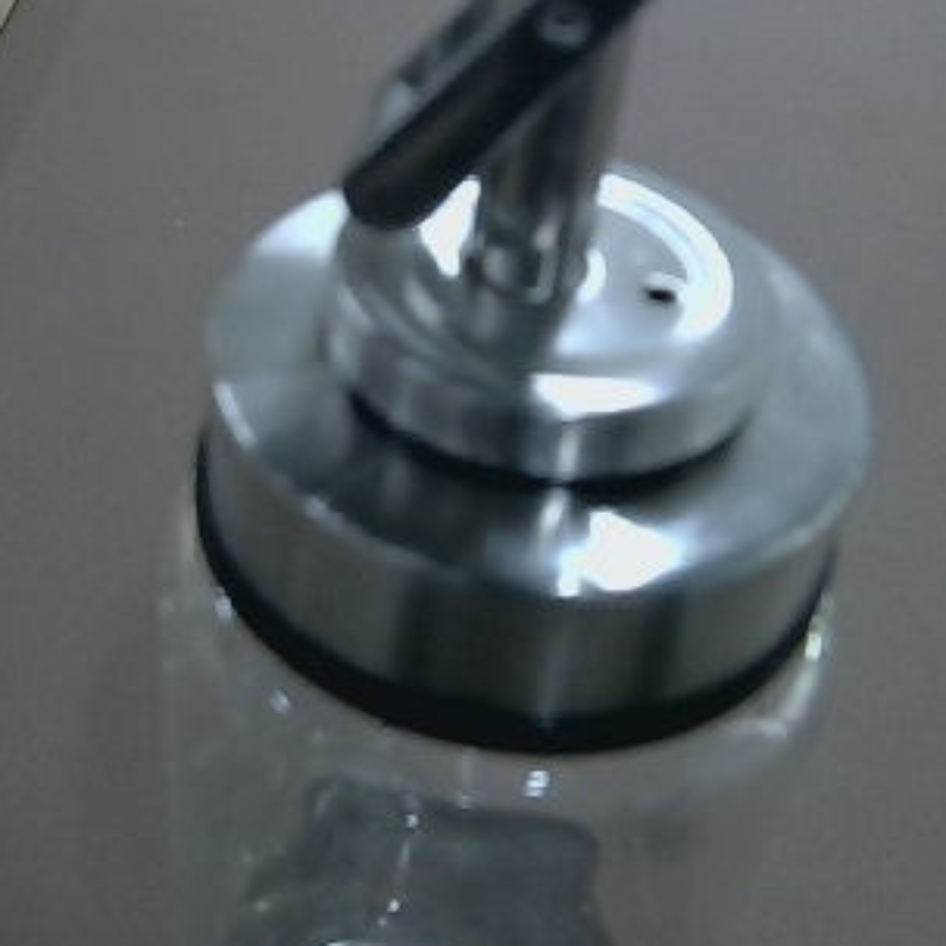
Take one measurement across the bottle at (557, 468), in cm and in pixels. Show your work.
Actual size ~ 4.6 cm
Endpoints: (210, 410), (838, 516)
Size in the image = sqrt((838 - 210)**2 + (516 - 410)**2) = 637 px
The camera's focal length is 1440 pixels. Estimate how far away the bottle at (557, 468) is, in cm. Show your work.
Depth = focal length * actual size / size in the image = 1440 * 4.6 / 637 = 10.4 cm
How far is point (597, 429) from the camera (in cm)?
9.8
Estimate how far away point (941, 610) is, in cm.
31.1
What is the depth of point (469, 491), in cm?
9.9
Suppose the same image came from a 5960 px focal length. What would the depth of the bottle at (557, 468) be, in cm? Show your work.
Depth = focal length * actual size / size in the image = 5960 * 4.6 / 637 = 43.0 cm
